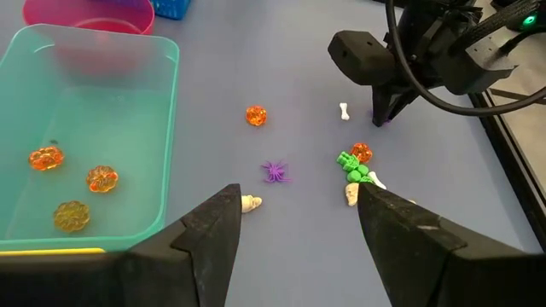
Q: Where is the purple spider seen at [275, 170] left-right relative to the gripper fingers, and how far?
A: 0.7 centimetres to the left.
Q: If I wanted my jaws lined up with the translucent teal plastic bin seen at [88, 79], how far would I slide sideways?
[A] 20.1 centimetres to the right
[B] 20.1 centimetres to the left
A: B
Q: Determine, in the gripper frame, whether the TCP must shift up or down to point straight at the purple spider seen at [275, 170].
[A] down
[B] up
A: A
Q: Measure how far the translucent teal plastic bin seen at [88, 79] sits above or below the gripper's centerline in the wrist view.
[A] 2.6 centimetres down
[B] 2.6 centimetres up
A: B
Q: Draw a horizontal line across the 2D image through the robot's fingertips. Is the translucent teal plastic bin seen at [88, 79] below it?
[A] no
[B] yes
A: A
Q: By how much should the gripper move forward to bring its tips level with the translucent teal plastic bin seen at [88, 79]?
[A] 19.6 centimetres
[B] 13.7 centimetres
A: A
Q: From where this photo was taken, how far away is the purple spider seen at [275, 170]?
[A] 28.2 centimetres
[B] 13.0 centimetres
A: A
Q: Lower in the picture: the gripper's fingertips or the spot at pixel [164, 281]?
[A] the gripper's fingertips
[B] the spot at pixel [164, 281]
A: B
